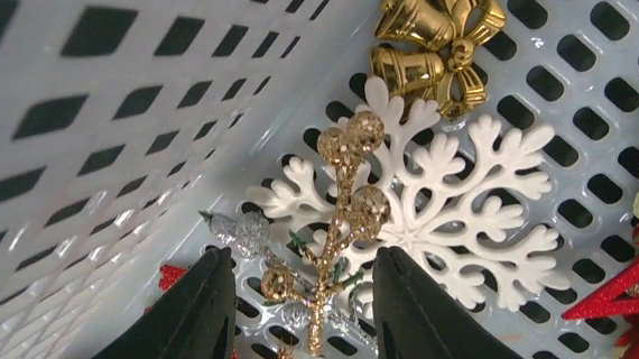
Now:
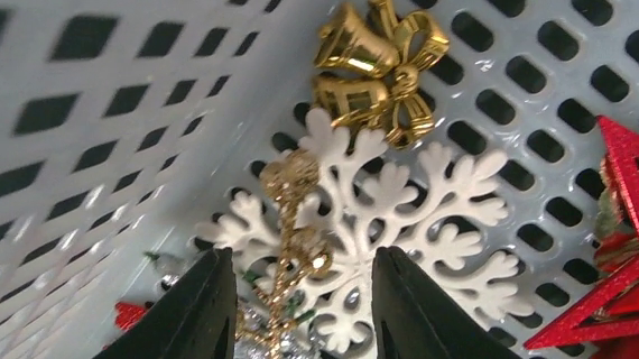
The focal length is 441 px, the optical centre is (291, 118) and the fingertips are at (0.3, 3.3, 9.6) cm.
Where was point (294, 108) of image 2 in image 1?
[350, 78]
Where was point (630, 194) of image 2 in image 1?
out of view
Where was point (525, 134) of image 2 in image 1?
[572, 110]
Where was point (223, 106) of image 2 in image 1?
[282, 75]
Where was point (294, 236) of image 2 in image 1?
[349, 198]
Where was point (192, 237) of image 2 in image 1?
[241, 202]
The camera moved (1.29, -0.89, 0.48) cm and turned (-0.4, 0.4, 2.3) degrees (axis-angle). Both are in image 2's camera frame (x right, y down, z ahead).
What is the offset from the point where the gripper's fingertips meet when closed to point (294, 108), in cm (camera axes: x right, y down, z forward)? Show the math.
In image 1: (350, 78)
Lens distortion: small
With the camera's turn undone = (350, 78) rotated by (0.4, -0.4, -2.3) degrees = (345, 73)
Disparity in x = 345 − 294 = 51 px
Pixels from centre = 345 − 291 = 54 px
Depth = (focal length × move right − pixels from centre × move ahead) / disparity = (441 × 1.29 − 54 × 0.48) / 51 = (568.89 − 25.92) / 51 = 542.97 / 51 = 10.6 cm
Right of the camera = (x − centre x) × depth / focal length = (294 − 291) × 10.6 / 441 = 0.1 cm
Down from the camera = (y − centre y) × depth / focal length = (108 − 118) × 10.6 / 441 = -0.2 cm
From the fingertips = (right, down, depth) − fingertips = (0.1, -0.2, 10.6) − (0.3, 3.3, 9.6) = (-0.2, -3.5, 1.0) cm
Would the fingertips close on that exact spot? no
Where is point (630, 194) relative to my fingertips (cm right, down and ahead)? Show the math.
In image 1: out of view, so can't triangulate
Depth by eye ≈ 9.6 cm
Right of the camera = (x − centre x) × depth / focal length = (630 − 291) × 9.6 / 441 = 7.4 cm
Down from the camera = (y − centre y) × depth / focal length = (194 − 118) × 9.6 / 441 = 1.7 cm
From the fingertips = (right, down, depth) − fingertips = (7.4, 1.7, 9.6) − (0.3, 3.3, 9.6) = (7.1, -1.6, 0.0) cm
Would the fingertips close on that exact spot? no
